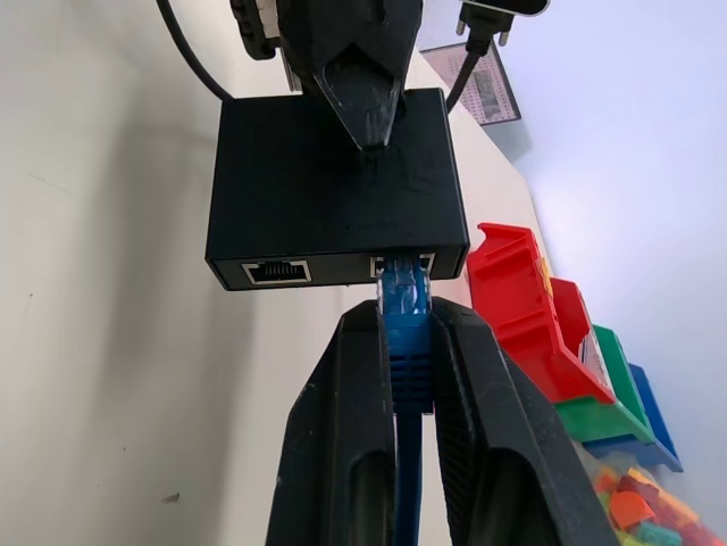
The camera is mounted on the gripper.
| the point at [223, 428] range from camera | 19.4 cm |
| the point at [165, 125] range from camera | 24.2 cm |
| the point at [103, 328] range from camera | 17.3 cm |
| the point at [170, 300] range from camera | 20.0 cm |
